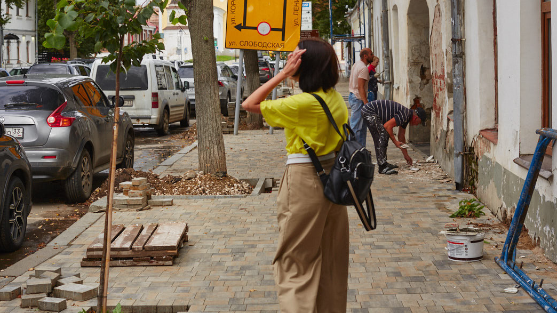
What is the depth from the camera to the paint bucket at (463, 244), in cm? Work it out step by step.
Edges: (441, 232), (484, 232)
Physical span parallel to the image plane ≈ 36.0 cm
Span in pixels = 484 - 441 = 43 px
Focal length ≈ 730 px
Distance from the camera = focal length · physical span / span in pixels = 730 · 36.0 / 43 = 611.2 cm
